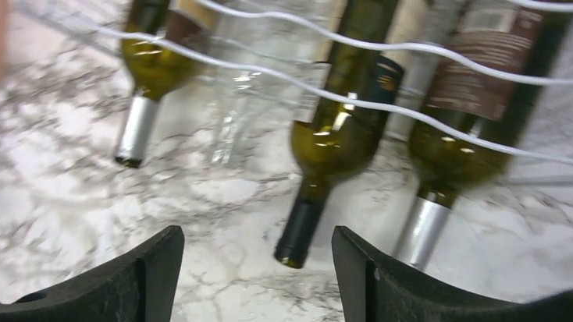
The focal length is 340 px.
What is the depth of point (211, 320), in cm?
36.0
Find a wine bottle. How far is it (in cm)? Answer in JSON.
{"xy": [336, 129], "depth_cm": 25.0}
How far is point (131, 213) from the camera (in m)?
0.385
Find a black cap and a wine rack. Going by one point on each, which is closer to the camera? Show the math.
Black cap: pixel (290, 253), depth ≈ 28.6 cm
Wine rack: pixel (86, 19), depth ≈ 39.8 cm
Comparison: 28.6 < 39.8
Closer: black cap
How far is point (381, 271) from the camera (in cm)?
9.2
